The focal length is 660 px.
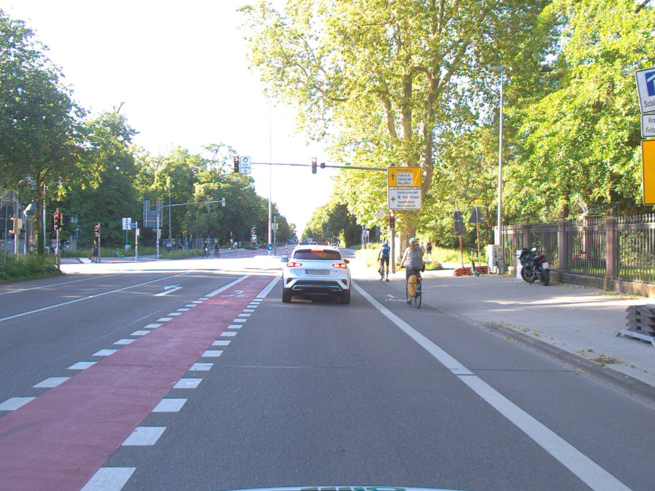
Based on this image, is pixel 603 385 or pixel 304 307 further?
pixel 304 307

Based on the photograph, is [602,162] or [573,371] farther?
[602,162]

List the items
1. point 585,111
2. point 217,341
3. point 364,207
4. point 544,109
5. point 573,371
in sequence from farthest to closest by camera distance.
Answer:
point 364,207, point 544,109, point 585,111, point 217,341, point 573,371

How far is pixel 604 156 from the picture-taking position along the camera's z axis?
17.5 metres

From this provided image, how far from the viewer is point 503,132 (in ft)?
118

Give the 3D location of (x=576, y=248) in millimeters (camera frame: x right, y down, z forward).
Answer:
(8077, 77, 21574)

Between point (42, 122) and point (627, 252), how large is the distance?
21.9m

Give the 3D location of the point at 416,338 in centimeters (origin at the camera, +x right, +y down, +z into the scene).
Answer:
(147, 147, 1096)

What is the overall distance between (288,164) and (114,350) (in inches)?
1053

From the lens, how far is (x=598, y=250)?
20.0m

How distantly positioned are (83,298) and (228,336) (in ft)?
27.2

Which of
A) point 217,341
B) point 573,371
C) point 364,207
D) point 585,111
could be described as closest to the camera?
point 573,371

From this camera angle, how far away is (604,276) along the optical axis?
19425 millimetres

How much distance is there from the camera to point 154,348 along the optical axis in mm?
9546

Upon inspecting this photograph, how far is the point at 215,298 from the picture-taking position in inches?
715

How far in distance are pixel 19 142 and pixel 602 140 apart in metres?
21.4

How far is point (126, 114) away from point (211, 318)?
7015 cm

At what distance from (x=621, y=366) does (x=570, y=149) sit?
12.6m

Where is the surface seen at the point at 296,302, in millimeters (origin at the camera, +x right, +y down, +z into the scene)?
(-823, 1438, 17308)

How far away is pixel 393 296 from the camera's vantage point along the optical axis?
67.3ft

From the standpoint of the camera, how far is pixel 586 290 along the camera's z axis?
1882 centimetres

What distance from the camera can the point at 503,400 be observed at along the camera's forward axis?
664cm

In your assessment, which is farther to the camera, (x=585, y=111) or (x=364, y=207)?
(x=364, y=207)
